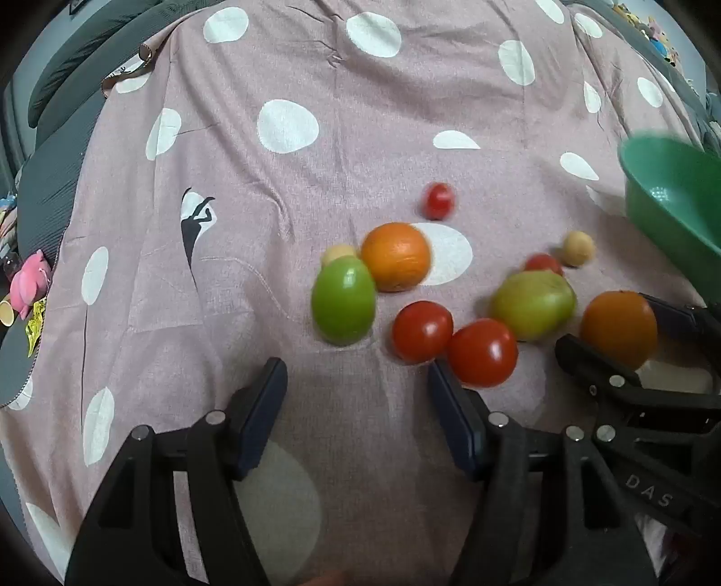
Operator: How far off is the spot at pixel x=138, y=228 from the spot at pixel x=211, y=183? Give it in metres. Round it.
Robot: 0.10 metres
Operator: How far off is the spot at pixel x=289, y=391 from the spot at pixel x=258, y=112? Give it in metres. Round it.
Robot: 0.26 metres
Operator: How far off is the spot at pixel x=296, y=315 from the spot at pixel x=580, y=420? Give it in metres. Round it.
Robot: 0.16 metres
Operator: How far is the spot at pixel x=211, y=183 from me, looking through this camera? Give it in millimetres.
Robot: 196 millimetres
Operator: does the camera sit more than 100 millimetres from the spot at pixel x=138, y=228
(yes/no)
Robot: Yes
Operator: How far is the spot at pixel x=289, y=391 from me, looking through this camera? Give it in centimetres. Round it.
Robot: 12 centimetres
